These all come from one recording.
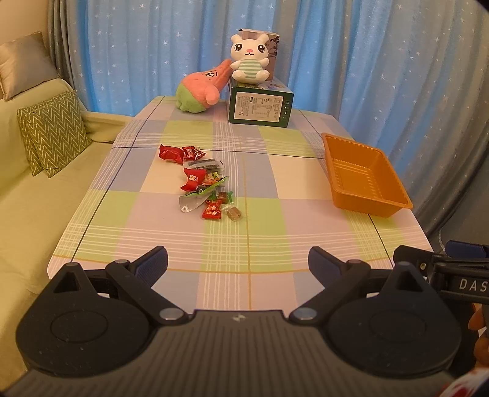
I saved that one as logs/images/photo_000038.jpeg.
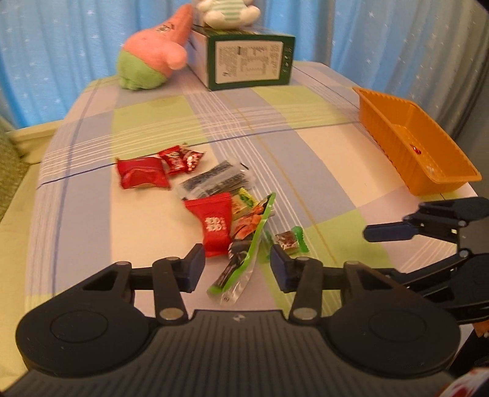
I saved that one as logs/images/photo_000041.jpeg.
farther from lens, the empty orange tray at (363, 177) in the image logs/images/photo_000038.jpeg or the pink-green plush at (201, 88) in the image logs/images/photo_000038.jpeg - The pink-green plush
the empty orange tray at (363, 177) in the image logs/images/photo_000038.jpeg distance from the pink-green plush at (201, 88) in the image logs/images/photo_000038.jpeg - 23.0 in
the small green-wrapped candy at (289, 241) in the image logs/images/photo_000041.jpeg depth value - 8.6 in
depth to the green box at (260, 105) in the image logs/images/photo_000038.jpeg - 27.5 in
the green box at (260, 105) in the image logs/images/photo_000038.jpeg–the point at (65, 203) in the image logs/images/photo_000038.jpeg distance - 36.0 in
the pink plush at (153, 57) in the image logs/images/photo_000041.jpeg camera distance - 15.4 in
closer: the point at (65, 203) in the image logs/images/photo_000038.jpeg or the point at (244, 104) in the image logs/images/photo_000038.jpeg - The point at (244, 104) in the image logs/images/photo_000038.jpeg
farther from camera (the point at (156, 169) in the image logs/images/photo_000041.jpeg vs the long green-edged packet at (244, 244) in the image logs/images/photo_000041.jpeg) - The point at (156, 169) in the image logs/images/photo_000041.jpeg
